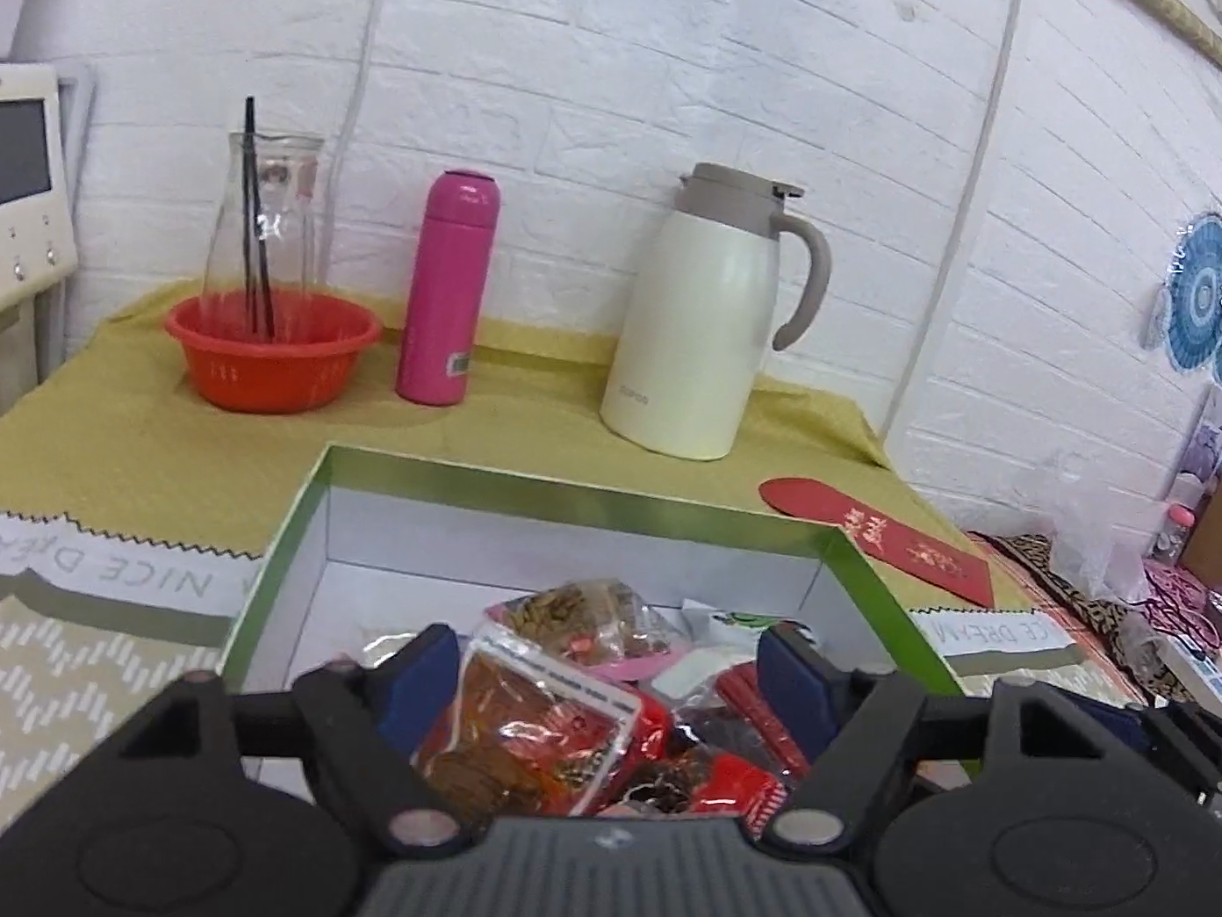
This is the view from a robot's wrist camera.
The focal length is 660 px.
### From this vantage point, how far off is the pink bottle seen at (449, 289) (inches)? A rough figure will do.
20 inches

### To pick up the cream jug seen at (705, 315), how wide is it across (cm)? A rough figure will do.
15 centimeters

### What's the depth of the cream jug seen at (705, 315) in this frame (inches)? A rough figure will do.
21 inches

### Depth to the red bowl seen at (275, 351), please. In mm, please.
396 millimeters

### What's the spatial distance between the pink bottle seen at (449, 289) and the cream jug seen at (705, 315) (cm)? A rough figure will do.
21 centimeters

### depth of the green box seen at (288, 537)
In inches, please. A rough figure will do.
9 inches

